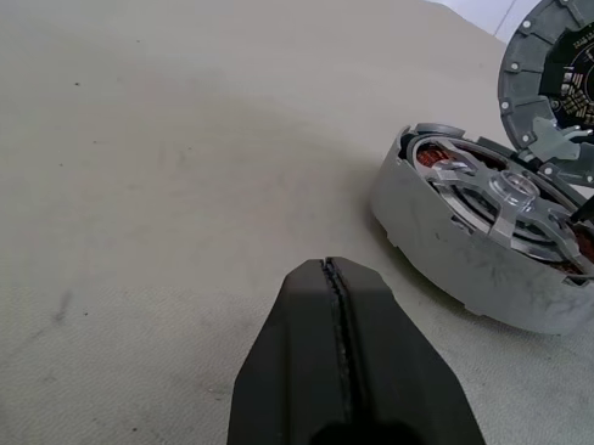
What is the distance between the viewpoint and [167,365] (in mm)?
119

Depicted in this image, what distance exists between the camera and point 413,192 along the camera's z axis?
0.179 metres

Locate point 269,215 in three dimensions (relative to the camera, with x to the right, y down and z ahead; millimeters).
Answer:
(-10, -2, 182)

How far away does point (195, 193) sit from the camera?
176 millimetres

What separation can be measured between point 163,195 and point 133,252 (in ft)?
0.102

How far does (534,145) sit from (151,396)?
0.182 m

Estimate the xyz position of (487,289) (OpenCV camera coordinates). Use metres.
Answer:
(0.065, 0.023, 0.168)

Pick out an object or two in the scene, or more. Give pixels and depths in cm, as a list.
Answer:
- housing (468, 266): 16.8 cm
- lid (589, 52): 18.4 cm

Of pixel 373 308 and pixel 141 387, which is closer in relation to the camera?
pixel 373 308

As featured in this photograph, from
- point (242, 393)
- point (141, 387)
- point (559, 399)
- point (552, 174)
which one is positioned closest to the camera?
point (242, 393)

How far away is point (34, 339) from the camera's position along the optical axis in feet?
0.367

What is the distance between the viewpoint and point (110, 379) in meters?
0.111

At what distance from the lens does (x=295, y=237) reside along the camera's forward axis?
0.580ft

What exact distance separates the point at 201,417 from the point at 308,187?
4.53 inches

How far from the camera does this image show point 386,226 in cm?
19.0

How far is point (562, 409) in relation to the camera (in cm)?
15.6

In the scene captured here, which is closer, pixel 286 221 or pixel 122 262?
pixel 122 262

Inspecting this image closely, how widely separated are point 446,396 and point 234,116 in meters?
0.187
